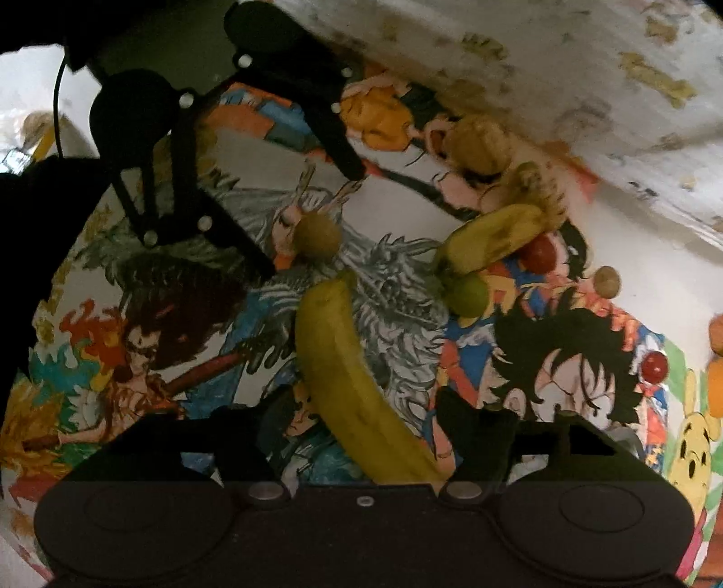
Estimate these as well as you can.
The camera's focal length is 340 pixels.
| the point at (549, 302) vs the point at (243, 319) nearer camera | the point at (243, 319) |
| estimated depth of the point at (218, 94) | 13.6 centimetres |
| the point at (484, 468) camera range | 6.1 centimetres |
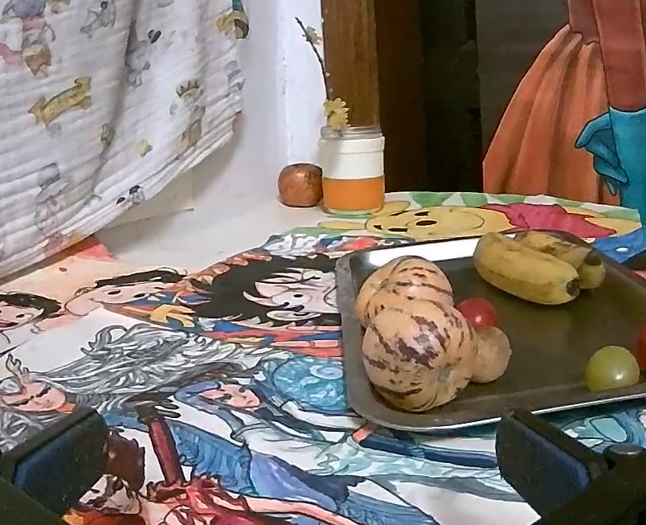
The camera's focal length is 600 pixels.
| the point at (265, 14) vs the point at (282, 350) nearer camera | the point at (282, 350) |
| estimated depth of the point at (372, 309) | 32.3 centimetres |
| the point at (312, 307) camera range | 41.6 centimetres |
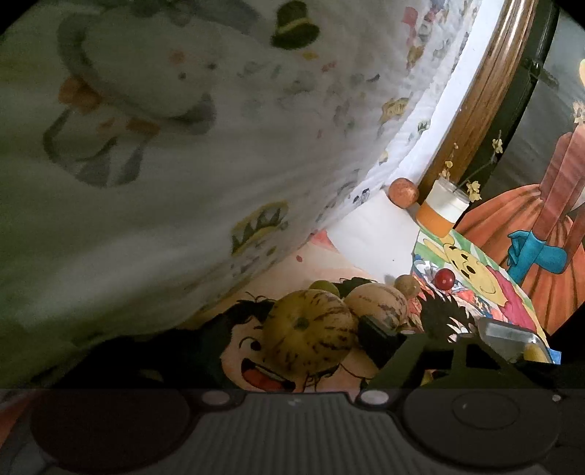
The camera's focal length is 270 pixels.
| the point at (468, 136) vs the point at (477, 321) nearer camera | the point at (477, 321) |
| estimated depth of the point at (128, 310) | 6.6 centimetres |
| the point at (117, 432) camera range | 3.9 centimetres |
